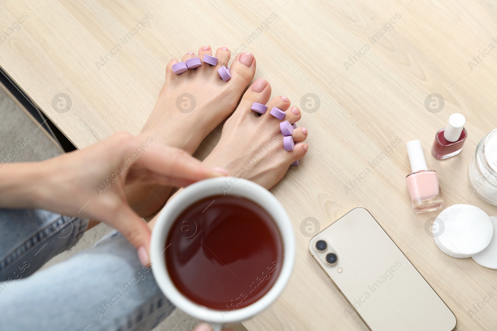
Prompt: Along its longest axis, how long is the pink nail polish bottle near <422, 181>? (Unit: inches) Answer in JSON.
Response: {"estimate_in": 2.7}

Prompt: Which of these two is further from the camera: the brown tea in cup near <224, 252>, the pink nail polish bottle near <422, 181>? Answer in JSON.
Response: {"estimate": "pink nail polish bottle"}

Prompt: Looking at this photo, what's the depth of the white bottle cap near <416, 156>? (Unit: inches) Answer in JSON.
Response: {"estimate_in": 16.0}

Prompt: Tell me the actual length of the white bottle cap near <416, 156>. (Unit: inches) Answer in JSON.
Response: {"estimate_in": 1.2}

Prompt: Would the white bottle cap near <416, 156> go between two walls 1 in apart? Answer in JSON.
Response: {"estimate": true}

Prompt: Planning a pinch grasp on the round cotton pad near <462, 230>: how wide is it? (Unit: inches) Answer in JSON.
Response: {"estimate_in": 2.3}

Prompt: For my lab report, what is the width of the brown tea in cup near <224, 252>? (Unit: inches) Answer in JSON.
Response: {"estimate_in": 3.1}

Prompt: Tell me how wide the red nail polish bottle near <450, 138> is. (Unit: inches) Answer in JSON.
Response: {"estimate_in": 1.0}

